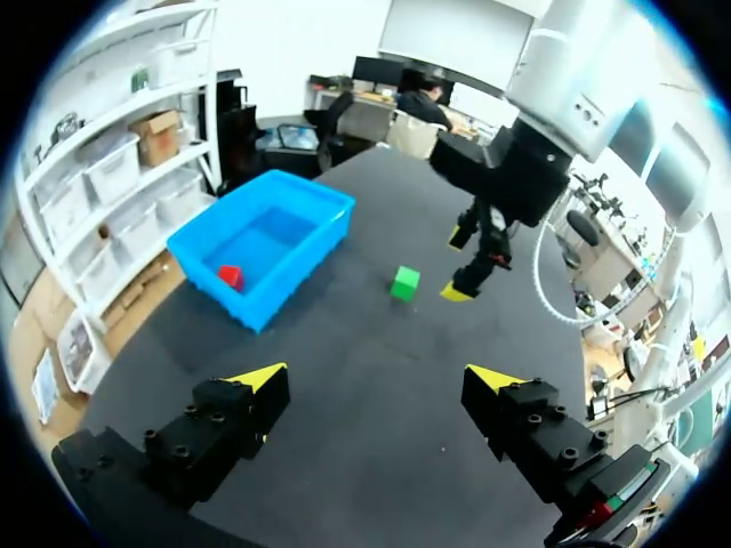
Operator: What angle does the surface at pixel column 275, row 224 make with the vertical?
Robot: 89 deg.
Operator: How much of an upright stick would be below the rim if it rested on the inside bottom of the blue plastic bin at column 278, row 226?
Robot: 69 mm.
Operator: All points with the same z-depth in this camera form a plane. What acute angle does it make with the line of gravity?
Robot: 47 deg.
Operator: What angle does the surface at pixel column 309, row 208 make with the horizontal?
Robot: 90 deg.
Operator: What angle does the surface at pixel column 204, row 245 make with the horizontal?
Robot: 85 deg.
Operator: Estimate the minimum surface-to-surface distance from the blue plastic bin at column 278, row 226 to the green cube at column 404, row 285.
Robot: 95 mm.
